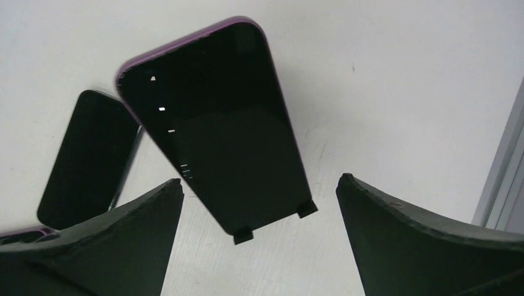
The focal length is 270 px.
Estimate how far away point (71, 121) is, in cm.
27.0
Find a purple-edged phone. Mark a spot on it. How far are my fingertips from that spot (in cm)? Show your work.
Where the fingertips would meet: at (260, 182), depth ≈ 14.9 cm
Purple-edged phone: at (199, 87), depth ≈ 12.5 cm
Forward = object depth - fingertip depth = 12.5 - 14.9 = -2.4 cm
Right of the fingertips ≈ -2.8 cm
Down from the fingertips ≈ -4.7 cm
Straight-line distance = sqrt(forward^2 + right^2 + down^2) = sqrt((-2.4)^2 + (-2.8)^2 + (-4.7)^2) = 6.0 cm
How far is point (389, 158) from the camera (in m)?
0.274
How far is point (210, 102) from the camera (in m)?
0.130
